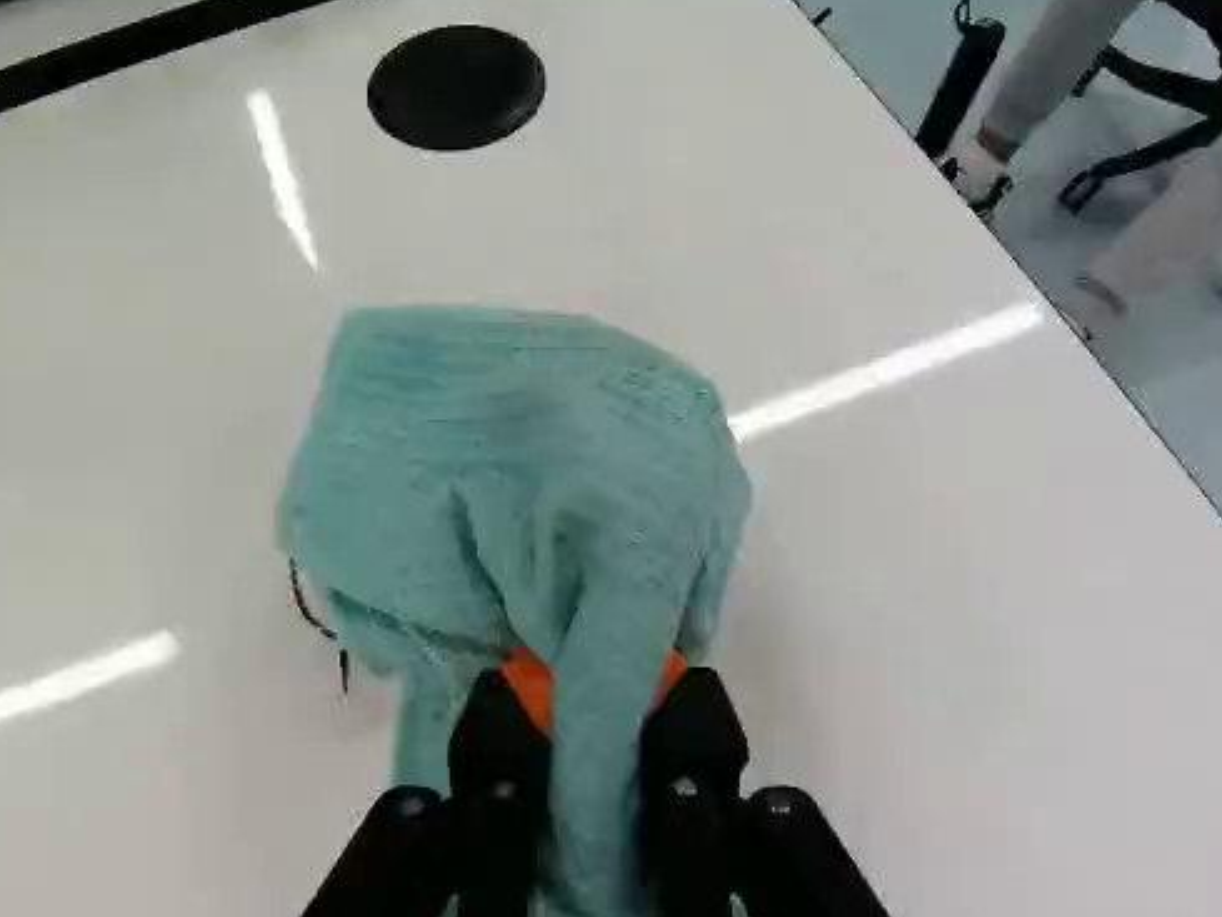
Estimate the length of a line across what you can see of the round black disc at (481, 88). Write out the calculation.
Actual span ≈ 9.0 cm
Edges: (368, 88), (543, 88)
Span in pixels = 543 - 368 = 175 px
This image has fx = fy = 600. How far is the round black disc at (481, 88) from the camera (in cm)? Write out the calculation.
Depth = focal length * actual span / span in pixels = 600 * 9.0 / 175 = 30.9 cm
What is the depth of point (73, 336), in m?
0.259
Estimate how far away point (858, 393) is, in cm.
24.6
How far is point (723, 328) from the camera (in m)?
0.257
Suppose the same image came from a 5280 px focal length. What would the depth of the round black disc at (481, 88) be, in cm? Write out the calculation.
Depth = focal length * actual span / span in pixels = 5280 * 9.0 / 175 = 271.5 cm
